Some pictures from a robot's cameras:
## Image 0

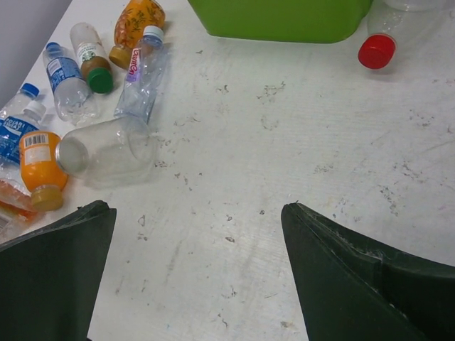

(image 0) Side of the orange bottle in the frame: left.
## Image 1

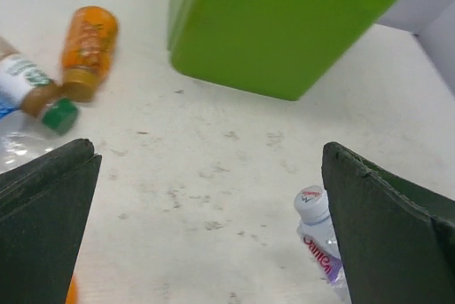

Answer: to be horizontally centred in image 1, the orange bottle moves right.
